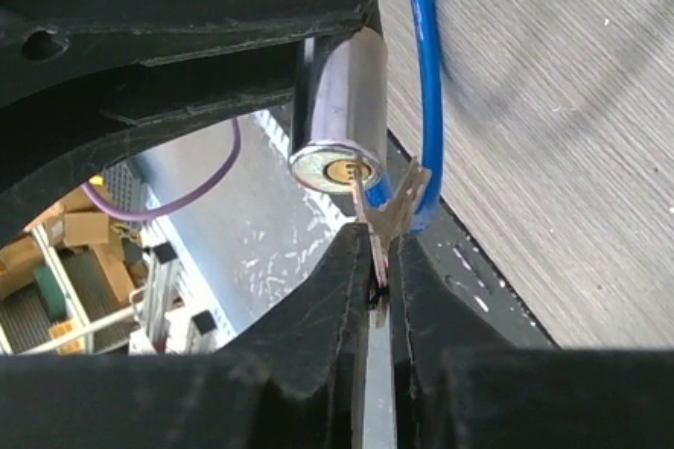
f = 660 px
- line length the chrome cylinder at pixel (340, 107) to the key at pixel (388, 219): 3 centimeters
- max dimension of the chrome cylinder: 4 centimeters
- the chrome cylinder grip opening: 2 centimeters
